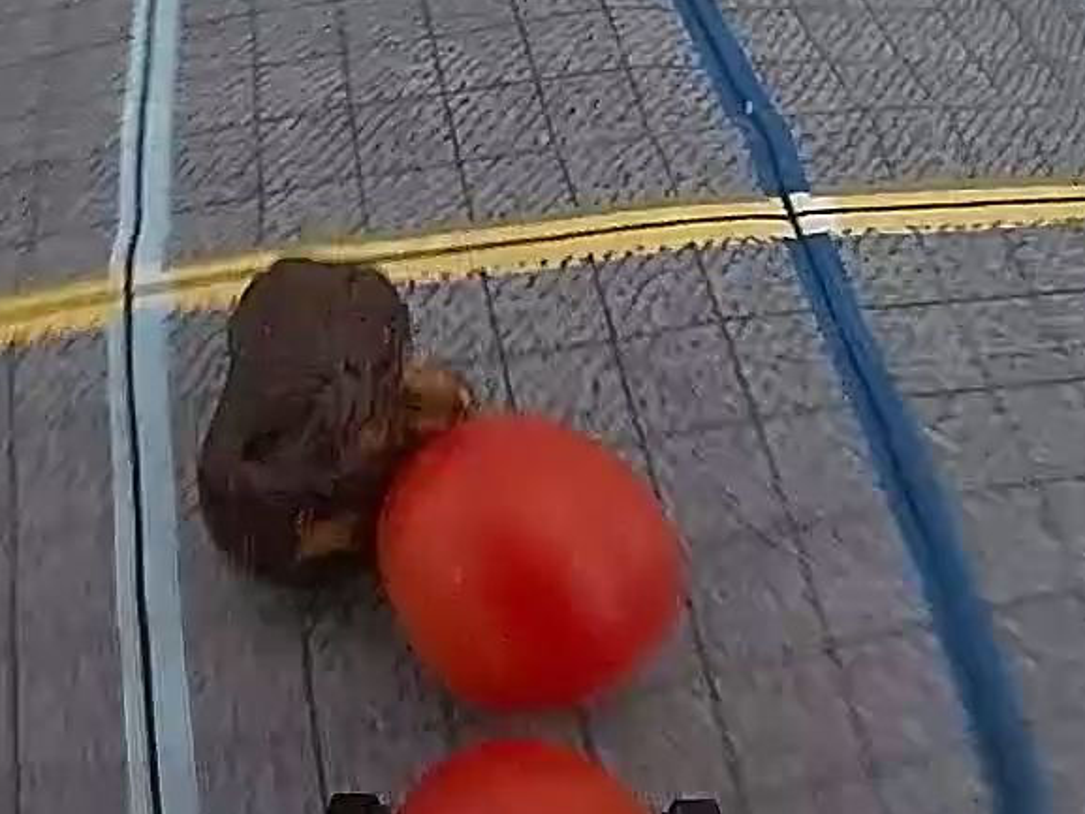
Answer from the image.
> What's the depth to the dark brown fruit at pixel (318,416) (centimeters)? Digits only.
11.9
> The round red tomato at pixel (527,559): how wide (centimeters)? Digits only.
3.0
